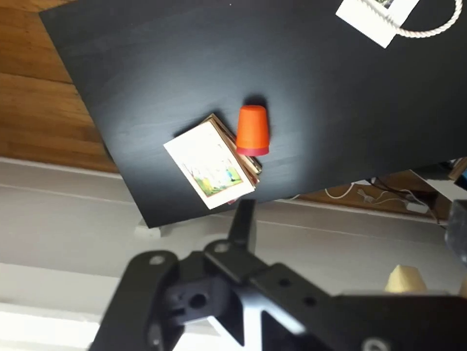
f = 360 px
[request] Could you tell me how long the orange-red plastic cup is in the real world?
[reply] about 0.110 meters
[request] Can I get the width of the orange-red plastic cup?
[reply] about 0.067 meters
